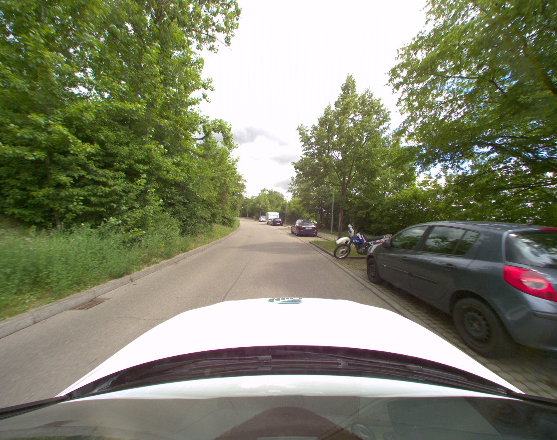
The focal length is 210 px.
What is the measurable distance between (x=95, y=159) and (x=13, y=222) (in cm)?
226

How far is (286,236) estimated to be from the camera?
59.0ft

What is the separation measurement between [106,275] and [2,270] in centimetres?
158

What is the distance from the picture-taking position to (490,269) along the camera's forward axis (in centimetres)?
227

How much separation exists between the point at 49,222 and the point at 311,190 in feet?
90.2

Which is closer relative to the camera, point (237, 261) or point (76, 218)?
point (76, 218)

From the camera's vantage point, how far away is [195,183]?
9611 mm

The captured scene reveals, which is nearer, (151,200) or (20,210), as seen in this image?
(20,210)

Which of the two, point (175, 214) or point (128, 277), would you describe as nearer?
point (128, 277)

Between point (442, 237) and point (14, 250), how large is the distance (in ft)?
22.9

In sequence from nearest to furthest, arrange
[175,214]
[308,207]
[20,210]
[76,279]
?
[76,279]
[20,210]
[175,214]
[308,207]

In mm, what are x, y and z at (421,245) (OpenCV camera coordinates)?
(2263, 434, 3400)

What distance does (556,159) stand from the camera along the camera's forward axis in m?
5.73

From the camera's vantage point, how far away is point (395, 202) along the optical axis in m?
14.7

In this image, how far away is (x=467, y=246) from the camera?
2612 mm

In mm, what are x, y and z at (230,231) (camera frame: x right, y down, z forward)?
(-5042, 1233, 20155)

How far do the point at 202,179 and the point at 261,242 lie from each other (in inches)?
221

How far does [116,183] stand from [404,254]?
7158 mm

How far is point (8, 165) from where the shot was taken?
4.86m

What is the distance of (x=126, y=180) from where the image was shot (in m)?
6.14

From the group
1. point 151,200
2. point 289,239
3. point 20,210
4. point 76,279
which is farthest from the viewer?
point 289,239

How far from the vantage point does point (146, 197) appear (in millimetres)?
7254

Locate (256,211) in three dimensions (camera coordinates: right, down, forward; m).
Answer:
(-9.20, -2.51, 75.36)
